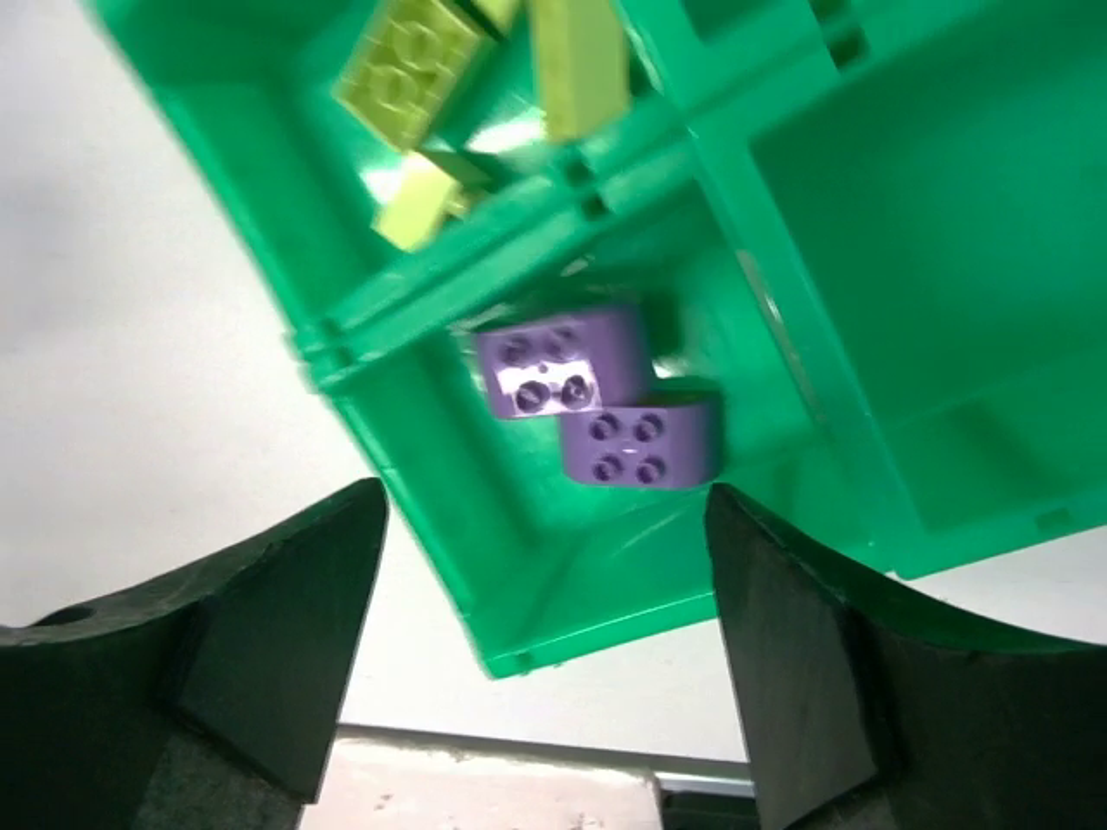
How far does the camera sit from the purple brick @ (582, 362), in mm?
221 millimeters.
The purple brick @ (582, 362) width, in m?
0.032 meters.
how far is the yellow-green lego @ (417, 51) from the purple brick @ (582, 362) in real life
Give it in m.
0.115 meters.
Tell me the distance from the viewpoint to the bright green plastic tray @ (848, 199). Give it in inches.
8.4 inches.
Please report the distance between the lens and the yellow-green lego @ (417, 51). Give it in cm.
22.1 centimeters.
